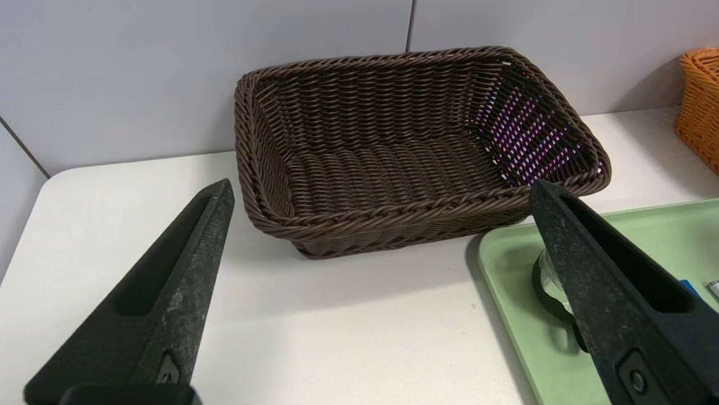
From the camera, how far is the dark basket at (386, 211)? about 11.3 in
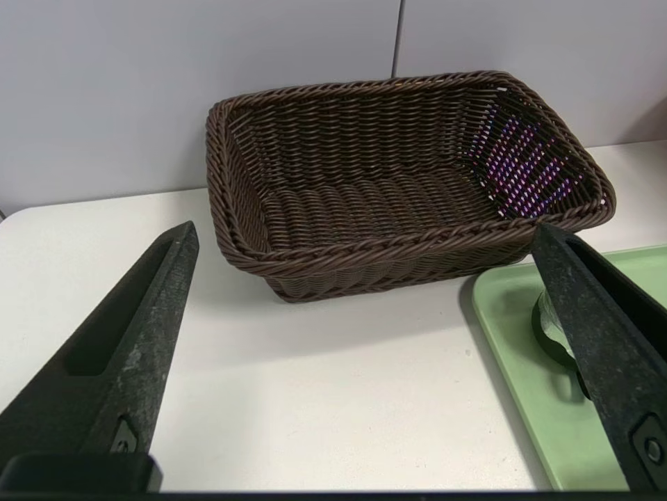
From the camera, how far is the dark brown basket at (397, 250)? about 11.7 in
